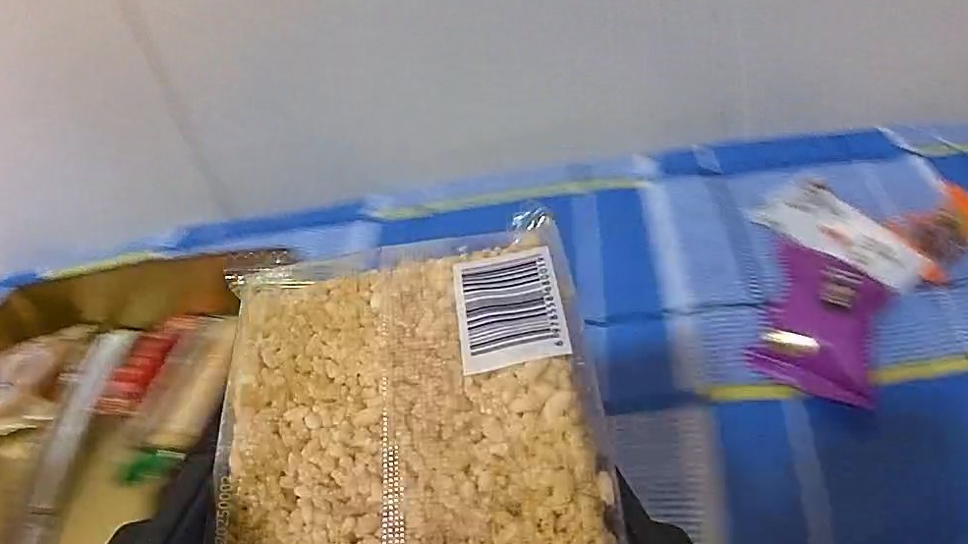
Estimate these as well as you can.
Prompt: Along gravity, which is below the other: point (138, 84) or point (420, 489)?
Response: point (420, 489)

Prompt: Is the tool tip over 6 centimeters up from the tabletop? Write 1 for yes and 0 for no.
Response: 1

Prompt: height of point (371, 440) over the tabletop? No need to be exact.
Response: 10 centimeters

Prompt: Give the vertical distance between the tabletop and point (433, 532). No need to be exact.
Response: 10 centimeters

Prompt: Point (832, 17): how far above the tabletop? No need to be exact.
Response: 6 centimeters

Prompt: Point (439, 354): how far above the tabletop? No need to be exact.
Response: 10 centimeters

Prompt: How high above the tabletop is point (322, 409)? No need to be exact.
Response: 11 centimeters

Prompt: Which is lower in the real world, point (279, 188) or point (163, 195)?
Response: point (279, 188)

